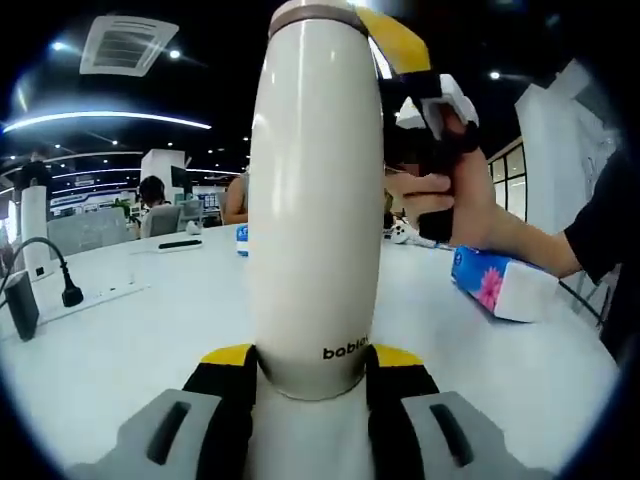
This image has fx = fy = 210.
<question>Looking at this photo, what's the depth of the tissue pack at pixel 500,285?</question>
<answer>0.154 m.</answer>
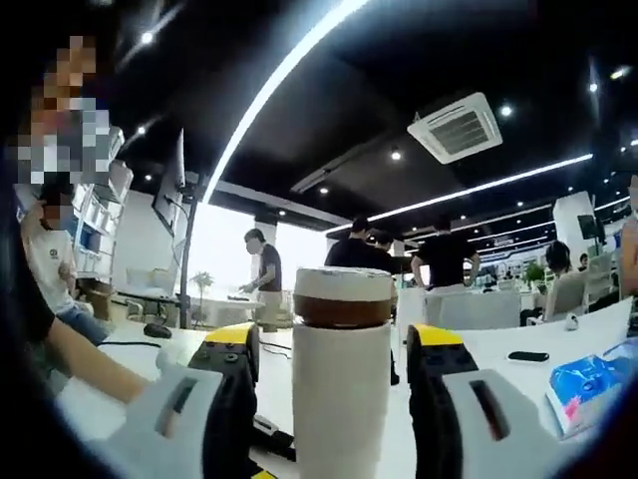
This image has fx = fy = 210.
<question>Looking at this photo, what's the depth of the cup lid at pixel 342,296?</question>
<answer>0.101 m.</answer>
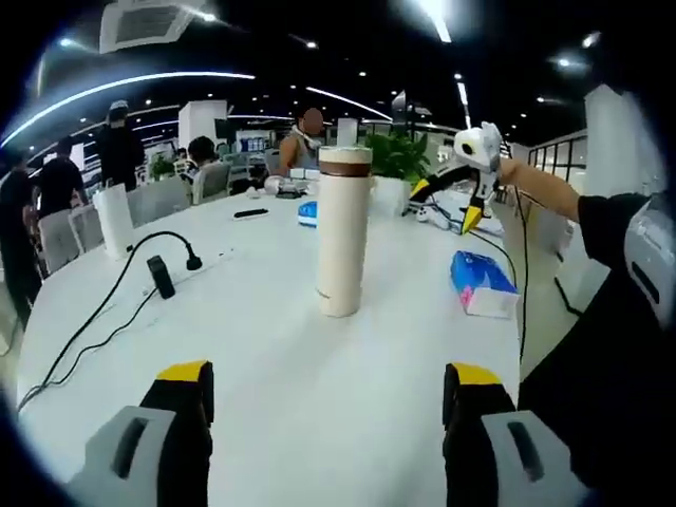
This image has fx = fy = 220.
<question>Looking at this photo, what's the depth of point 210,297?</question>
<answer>0.328 m.</answer>
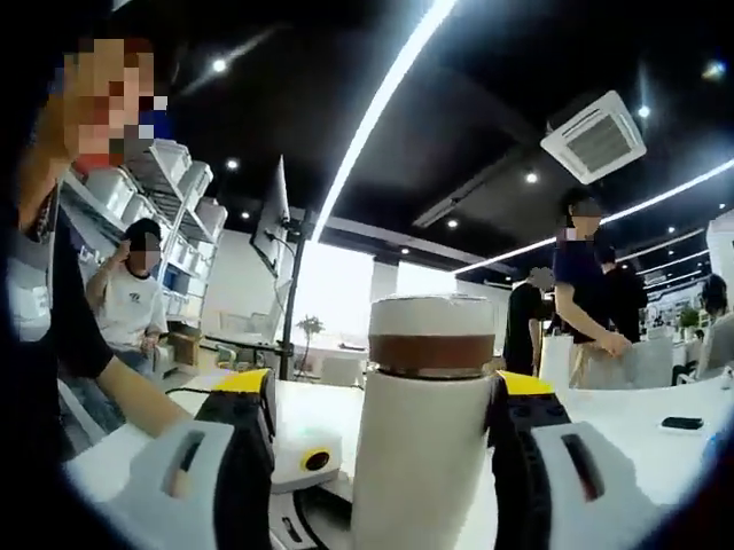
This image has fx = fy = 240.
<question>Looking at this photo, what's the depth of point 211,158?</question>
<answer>2.632 m.</answer>
